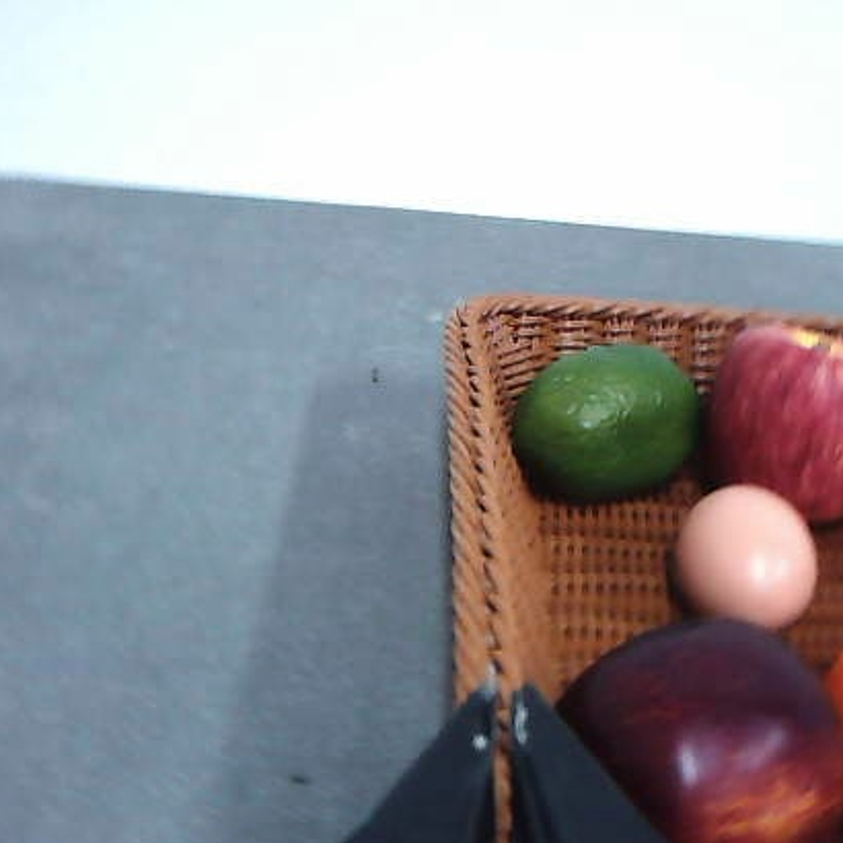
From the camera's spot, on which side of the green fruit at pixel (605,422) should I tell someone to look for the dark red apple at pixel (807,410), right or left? right
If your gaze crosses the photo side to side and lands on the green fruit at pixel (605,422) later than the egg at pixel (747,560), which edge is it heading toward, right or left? left
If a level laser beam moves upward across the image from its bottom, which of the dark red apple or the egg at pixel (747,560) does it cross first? the egg
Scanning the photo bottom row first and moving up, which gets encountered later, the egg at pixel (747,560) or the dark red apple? the dark red apple
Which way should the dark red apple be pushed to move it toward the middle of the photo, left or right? left
